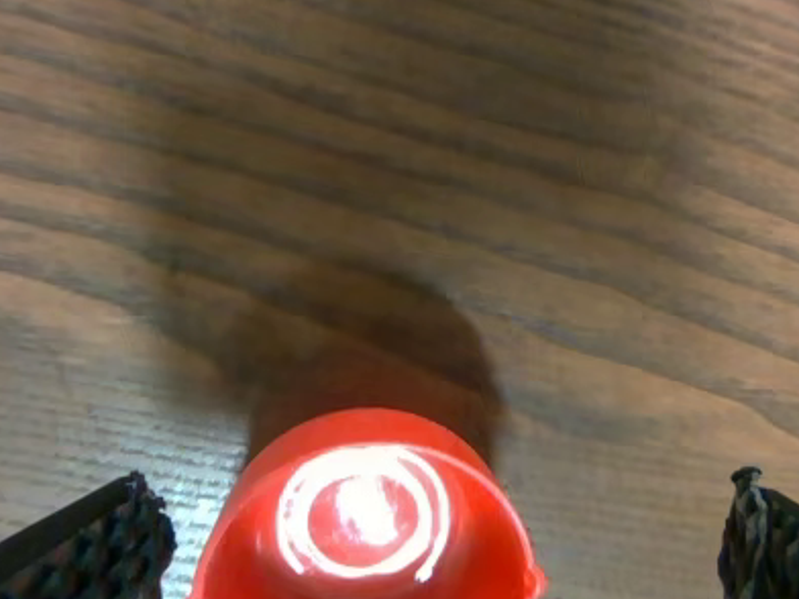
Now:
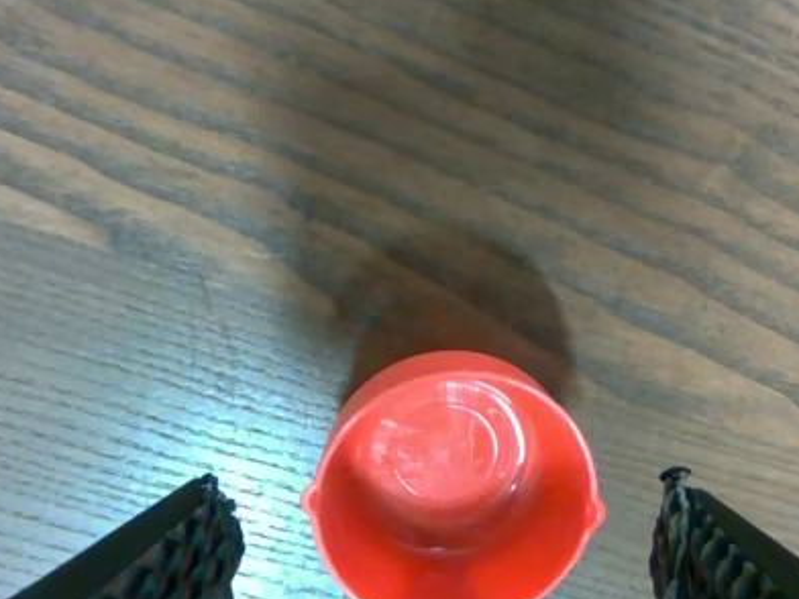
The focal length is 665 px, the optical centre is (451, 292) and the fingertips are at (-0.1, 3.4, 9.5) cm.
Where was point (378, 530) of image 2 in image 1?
out of view
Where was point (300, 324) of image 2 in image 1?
[179, 394]
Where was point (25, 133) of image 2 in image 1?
out of view
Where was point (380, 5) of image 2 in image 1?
[227, 14]
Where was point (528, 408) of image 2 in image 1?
[446, 469]
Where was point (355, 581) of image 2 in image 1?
out of view
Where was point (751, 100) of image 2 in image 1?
[671, 79]
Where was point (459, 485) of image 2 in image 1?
[378, 559]
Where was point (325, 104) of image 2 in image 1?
[175, 137]
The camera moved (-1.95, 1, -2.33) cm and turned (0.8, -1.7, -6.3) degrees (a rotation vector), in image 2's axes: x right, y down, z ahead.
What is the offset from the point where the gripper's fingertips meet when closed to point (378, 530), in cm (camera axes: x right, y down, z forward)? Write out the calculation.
In image 1: out of view, so can't triangulate
Depth: about 16.8 cm
Right of the camera = (x - centre x) * depth / focal length = (378 - 451) * 16.8 / 665 = -1.8 cm
Down from the camera = (y - centre y) * depth / focal length = (530 - 292) * 16.8 / 665 = 6.0 cm
From the fingertips = (right, down, depth) - fingertips = (-1.8, 6.0, 16.8) - (-0.1, 3.4, 9.5) = (-1.7, 2.6, 7.3) cm
Is that point where the fingertips would close? no
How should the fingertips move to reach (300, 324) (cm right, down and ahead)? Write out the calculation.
In image 1: (179, 394)
Lens distortion: small
With the camera's turn undone = (179, 394) rotated by (-0.8, 1.7, 6.3) degrees = (191, 373)
Shift in x = 191 - 300 = -109 px
Pixels from centre = 191 - 451 = -260 px
Depth = (focal length * move right - pixels from centre * move ahead) / shift = (665 * (-1.95) - (-260) * (-2.33)) / (-109) = (-1296.75 - 605.8) / (-109) = -1902.55 / (-109) = 17.5 cm
Right of the camera = (x - centre x) * depth / focal length = (300 - 451) * 17.5 / 665 = -4.0 cm
Down from the camera = (y - centre y) * depth / focal length = (324 - 292) * 17.5 / 665 = 0.8 cm
From the fingertips = (right, down, depth) - fingertips = (-4.0, 0.8, 17.5) - (-0.1, 3.4, 9.5) = (-3.9, -2.6, 8.0) cm
Is that point where the fingertips would close? no
